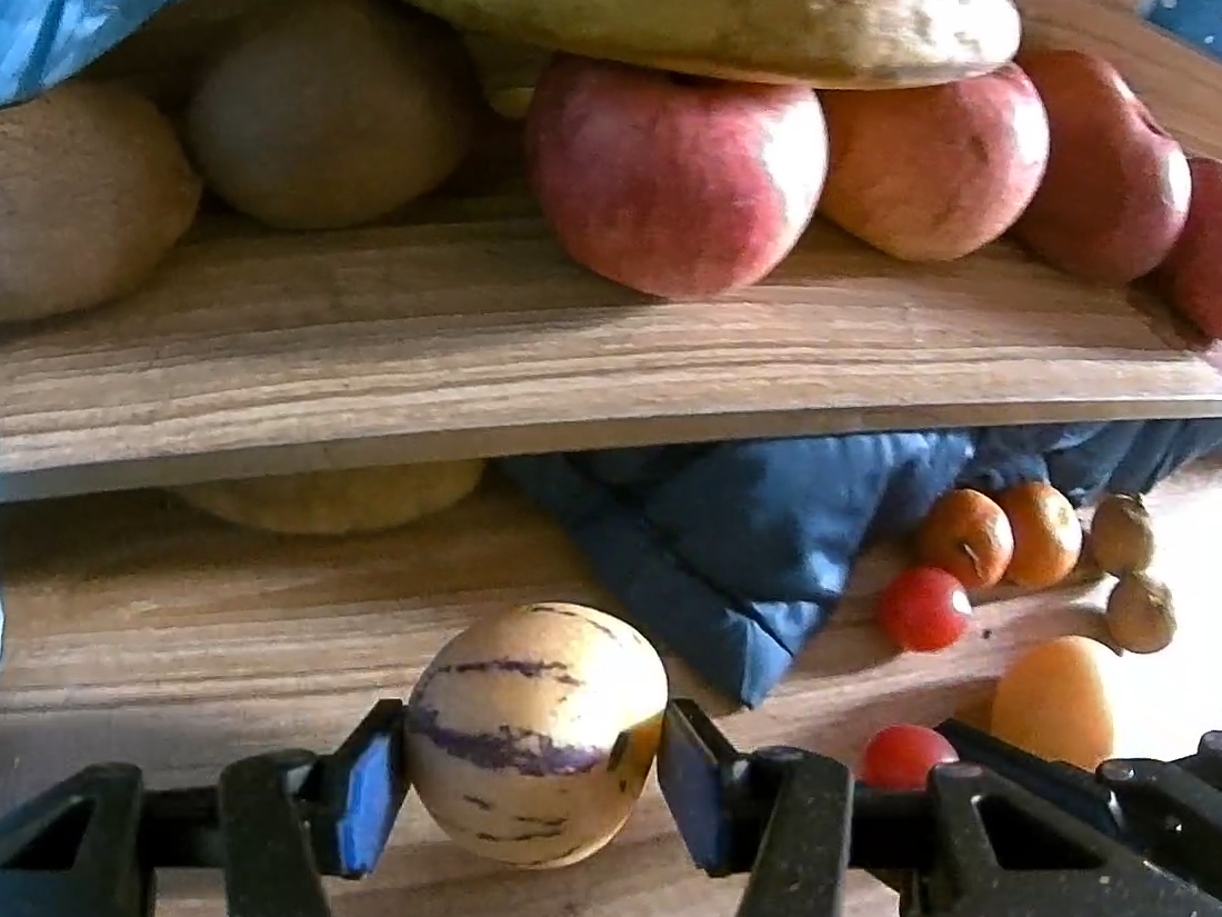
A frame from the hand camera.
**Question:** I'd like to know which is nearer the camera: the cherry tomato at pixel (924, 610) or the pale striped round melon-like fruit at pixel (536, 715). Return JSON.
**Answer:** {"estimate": "pale striped round melon-like fruit"}

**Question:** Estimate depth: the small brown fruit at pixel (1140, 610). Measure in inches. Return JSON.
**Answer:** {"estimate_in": 8.2}

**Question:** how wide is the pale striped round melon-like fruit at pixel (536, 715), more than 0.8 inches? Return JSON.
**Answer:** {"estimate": true}

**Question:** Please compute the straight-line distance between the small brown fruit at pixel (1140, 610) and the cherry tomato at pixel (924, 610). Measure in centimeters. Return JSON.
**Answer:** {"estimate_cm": 8.9}

